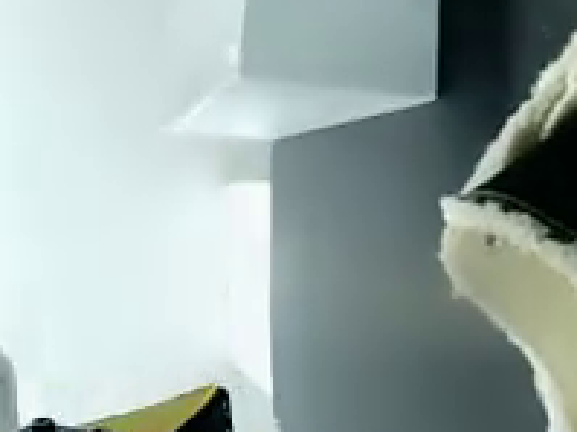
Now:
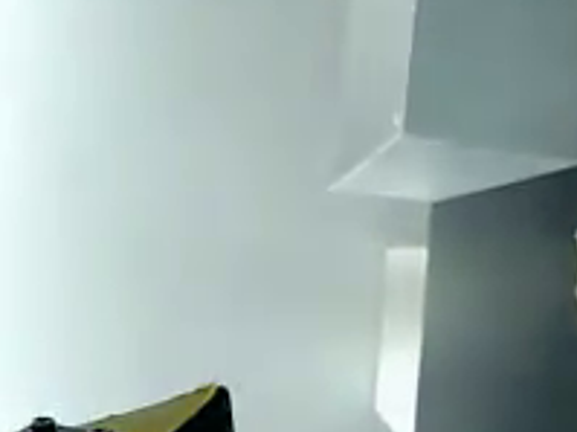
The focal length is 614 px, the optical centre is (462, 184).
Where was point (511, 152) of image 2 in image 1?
[356, 89]
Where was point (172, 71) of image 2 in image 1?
[6, 12]
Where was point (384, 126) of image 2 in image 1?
[219, 60]
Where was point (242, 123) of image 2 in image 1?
[76, 62]
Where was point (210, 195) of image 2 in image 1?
[47, 141]
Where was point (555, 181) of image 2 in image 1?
[402, 119]
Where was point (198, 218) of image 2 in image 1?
[36, 167]
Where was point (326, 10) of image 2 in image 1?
out of view
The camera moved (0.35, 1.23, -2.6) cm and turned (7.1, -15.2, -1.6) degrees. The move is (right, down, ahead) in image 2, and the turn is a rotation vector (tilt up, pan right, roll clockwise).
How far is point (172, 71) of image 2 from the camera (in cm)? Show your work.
Same point in image 1: (6, 12)
Lens distortion: too large to triangulate
Estimated depth ≈ 144.0 cm
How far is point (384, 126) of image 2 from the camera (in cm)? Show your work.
Same point in image 1: (219, 60)
Lens distortion: too large to triangulate
Estimated depth ≈ 76.2 cm
